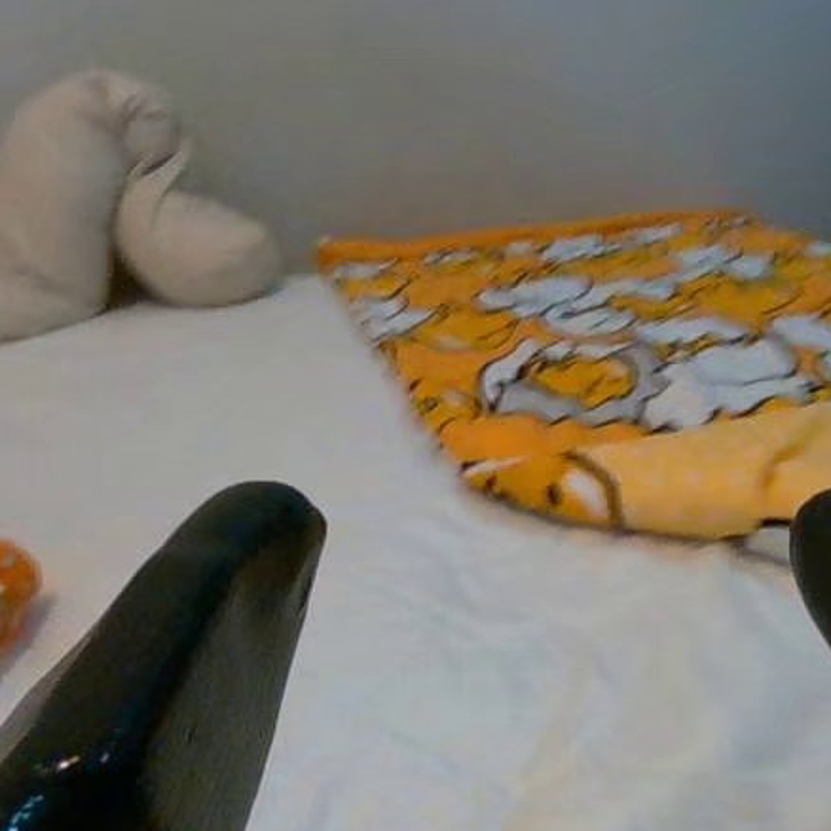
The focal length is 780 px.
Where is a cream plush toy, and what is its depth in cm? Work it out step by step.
Pixel: (90, 166)
Edge pixels: (54, 86), (92, 316)
Size in pixels = √((92 - 54)² + (316 - 86)²) = 233 px
Physical size ≈ 28.8 cm
Distance from the camera = focal length · physical size / size in pixels = 780 · 28.8 / 233 = 96.4 cm
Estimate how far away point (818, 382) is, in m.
0.653
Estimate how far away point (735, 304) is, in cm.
86.9
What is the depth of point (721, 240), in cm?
116.2
